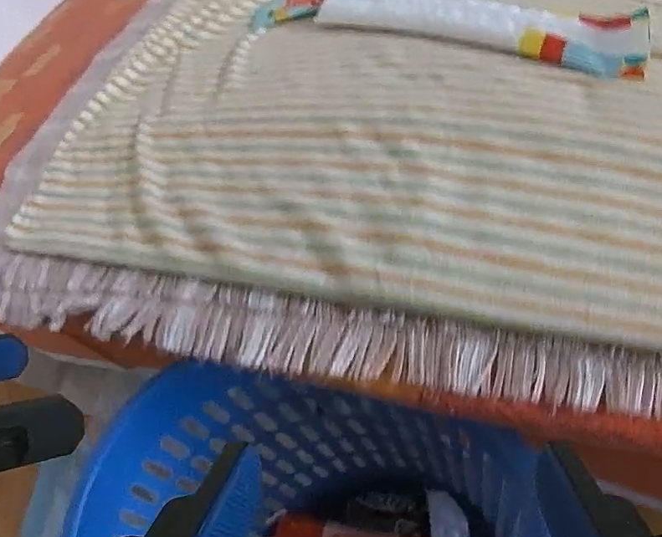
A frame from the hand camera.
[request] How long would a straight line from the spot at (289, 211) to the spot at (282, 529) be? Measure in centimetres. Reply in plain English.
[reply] Just about 27.5 cm.
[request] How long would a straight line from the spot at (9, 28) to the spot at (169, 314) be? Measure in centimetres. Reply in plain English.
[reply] Just about 90.3 cm.
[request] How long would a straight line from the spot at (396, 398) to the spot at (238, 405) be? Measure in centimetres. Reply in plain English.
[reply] Just about 15.2 cm.
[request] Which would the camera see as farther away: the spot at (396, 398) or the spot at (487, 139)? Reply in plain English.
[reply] The spot at (487, 139), I'd say.
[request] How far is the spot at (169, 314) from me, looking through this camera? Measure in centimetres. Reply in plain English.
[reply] About 21.0 cm.
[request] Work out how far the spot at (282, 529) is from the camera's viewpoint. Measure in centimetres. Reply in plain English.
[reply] 36.9 cm.
